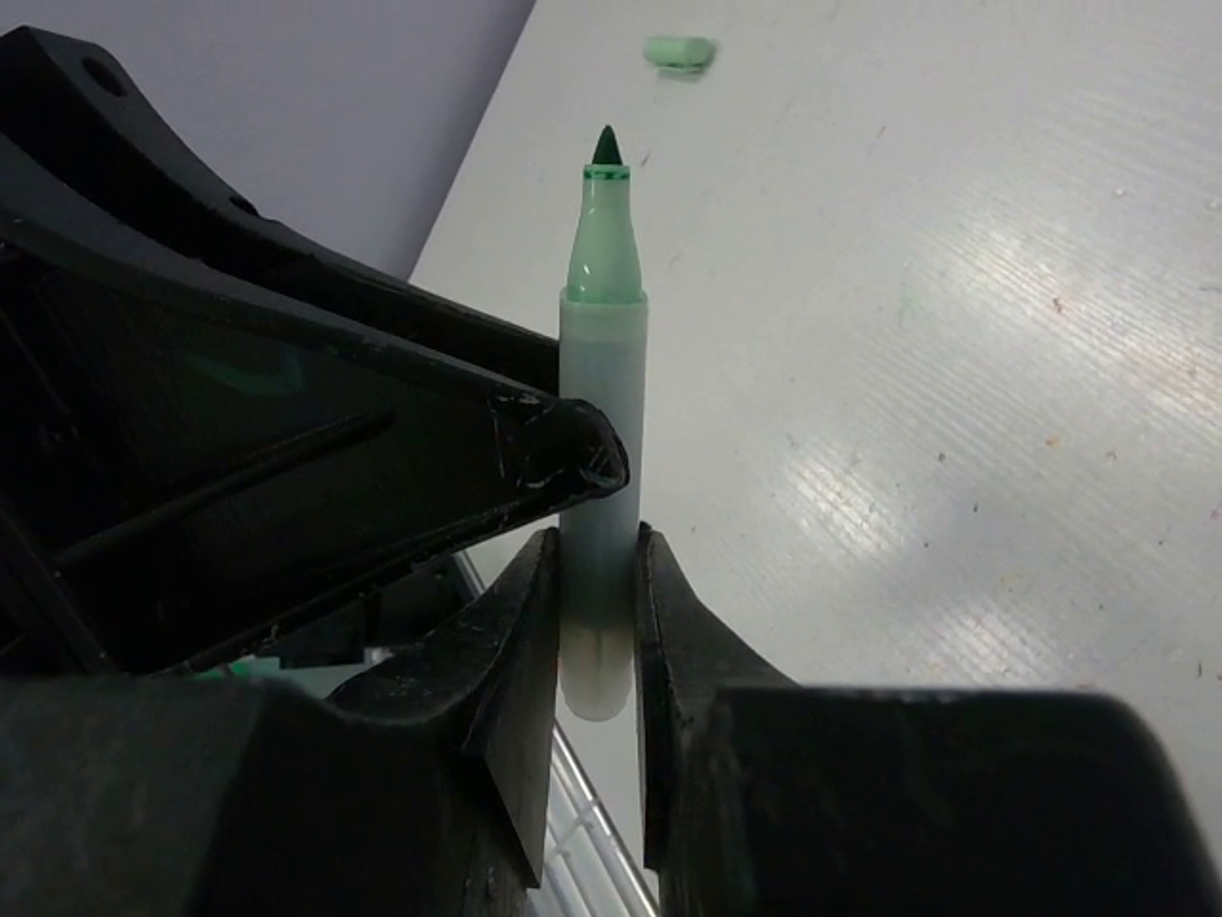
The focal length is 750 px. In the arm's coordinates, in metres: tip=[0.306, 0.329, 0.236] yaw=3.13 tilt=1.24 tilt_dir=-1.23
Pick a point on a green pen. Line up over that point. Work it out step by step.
Green pen: pixel (604, 306)
Spot straight below the gripper: (598, 547)
Gap right in the picture ≈ 0.033 m
Gap up in the picture ≈ 0.032 m
Picture right, in the arm's axes = (cos(yaw), sin(yaw)) = (cos(3.13), sin(3.13)) = (-1.000, 0.012)
Picture up, in the arm's axes = (-sin(yaw), cos(yaw)) = (-0.012, -1.000)
Move = gap right × picture right + gap up × picture up = 0.033 × (-1.000, 0.012) + 0.032 × (-0.012, -1.000) = (-0.033, -0.032) m
New position = tip + move = (0.306, 0.329) + (-0.033, -0.032) = (0.273, 0.297) m
Distance to move = √((-0.033)² + (-0.032)²) = 0.046 m
Already lined up (within 0.02 m)? 0.046 ≥ 0.02, so no
